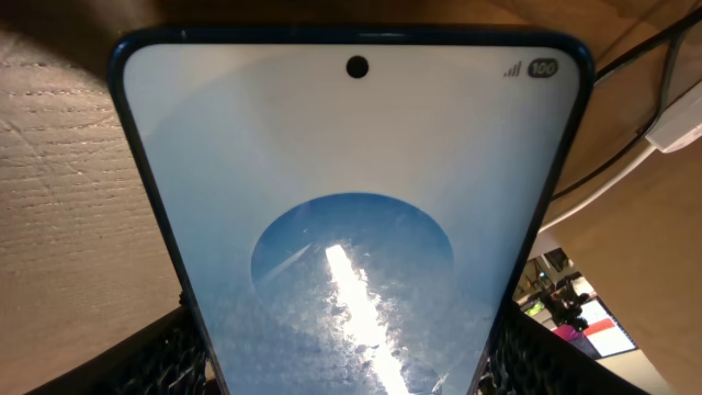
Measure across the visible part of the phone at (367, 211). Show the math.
True size ≈ 7.7 cm
Edges: (155, 211), (544, 211)
Size in pixels = 544 - 155 = 389 px
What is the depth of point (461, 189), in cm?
6.9
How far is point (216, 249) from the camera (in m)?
0.074
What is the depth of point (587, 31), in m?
0.145
